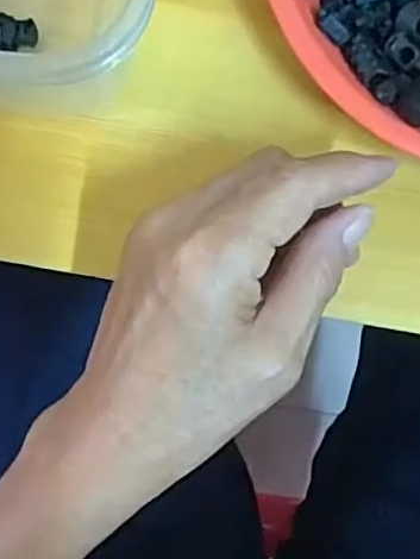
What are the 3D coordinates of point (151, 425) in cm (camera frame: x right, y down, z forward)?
(-1.9, 4.8, 23.1)

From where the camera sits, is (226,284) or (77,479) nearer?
(226,284)

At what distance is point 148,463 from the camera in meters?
0.238

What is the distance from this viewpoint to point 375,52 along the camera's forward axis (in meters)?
0.276

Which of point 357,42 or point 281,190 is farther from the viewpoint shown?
point 357,42

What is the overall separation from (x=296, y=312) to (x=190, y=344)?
39mm

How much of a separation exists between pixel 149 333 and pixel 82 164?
99 mm

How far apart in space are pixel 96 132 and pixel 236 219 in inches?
3.94

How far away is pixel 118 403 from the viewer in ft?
0.758

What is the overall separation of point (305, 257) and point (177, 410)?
0.067 meters

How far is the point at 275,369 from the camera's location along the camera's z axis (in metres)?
0.233

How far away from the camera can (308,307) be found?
0.784 ft

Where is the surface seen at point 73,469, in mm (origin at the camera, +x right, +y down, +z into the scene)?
(-46, 64, 236)

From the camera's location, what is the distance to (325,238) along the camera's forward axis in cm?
24.5

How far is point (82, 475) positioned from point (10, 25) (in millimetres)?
174

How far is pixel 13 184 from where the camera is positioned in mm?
298

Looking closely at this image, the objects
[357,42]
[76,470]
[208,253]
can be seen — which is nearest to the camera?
[208,253]

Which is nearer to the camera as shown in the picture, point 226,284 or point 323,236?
point 226,284

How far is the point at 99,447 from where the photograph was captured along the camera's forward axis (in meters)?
0.233

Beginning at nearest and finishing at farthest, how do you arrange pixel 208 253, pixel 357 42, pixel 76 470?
1. pixel 208 253
2. pixel 76 470
3. pixel 357 42

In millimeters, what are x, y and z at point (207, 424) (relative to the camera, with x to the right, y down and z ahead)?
(-1, 48, 232)

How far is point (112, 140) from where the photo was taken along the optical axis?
0.293 meters

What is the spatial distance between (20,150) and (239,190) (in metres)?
0.115
